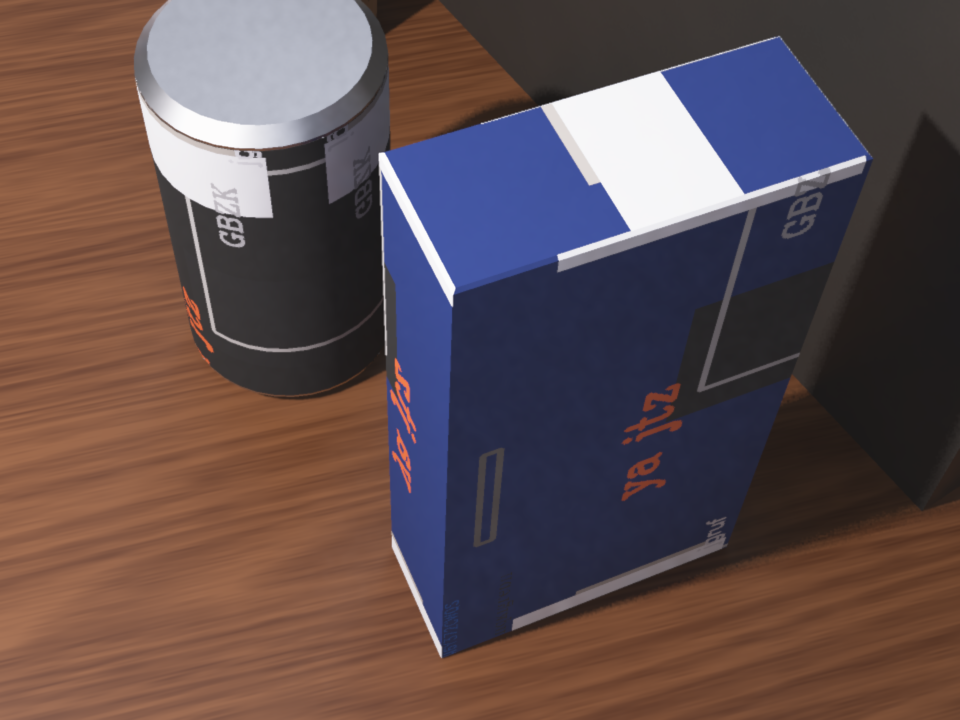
the depth at the can @ (x=272, y=182)?

38 cm

What's the additional depth of the spot at (x=938, y=284) compared with the box @ (x=599, y=328)?

9 cm

Tell me: the spot at (x=397, y=125) or the spot at (x=367, y=90), which is nearer the camera?

The spot at (x=367, y=90)

How far away from the viewer does the spot at (x=534, y=455) sit?

34 cm

If you measured from the camera, how much farther would the spot at (x=287, y=156) be than the spot at (x=620, y=91)?

7 cm

camera to the spot at (x=890, y=384) distance pls

43 cm

For the log: distance between the can @ (x=272, y=182) and the box @ (x=599, y=328)?

11 cm

